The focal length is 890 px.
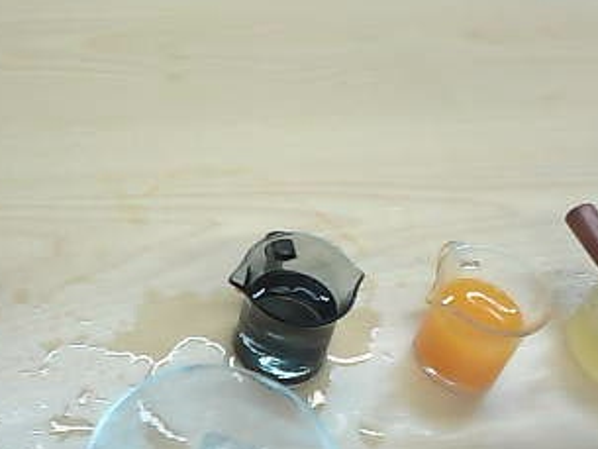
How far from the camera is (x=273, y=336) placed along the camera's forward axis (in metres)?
0.437

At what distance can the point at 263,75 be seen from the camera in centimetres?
63.6

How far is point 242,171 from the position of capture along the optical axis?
0.566 metres

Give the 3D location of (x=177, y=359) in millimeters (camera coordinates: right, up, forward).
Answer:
(-64, -71, 464)

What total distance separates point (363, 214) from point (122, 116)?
6.71 inches

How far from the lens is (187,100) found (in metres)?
0.602

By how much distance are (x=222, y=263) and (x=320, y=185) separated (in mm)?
95

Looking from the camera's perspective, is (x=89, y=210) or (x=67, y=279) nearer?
(x=67, y=279)

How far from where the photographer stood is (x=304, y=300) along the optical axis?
1.465 feet

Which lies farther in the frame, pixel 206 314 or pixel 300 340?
pixel 206 314

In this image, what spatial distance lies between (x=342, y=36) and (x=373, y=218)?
0.188 metres

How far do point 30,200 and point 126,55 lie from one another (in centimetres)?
15.3

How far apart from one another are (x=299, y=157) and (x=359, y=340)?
0.473 feet

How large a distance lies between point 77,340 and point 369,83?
0.303 meters

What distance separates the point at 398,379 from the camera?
0.484 meters

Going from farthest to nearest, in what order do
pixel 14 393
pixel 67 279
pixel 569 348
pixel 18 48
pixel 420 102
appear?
pixel 420 102 → pixel 18 48 → pixel 569 348 → pixel 67 279 → pixel 14 393

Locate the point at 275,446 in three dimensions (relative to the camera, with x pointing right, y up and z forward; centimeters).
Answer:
(-1.2, -10.9, 43.7)

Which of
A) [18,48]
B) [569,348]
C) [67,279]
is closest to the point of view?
[67,279]

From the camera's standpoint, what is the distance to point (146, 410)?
435 millimetres

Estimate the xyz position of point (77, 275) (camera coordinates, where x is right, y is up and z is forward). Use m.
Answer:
(-0.122, -0.028, 0.488)

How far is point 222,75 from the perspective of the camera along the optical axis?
62.7 centimetres

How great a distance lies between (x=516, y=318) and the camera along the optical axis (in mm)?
467
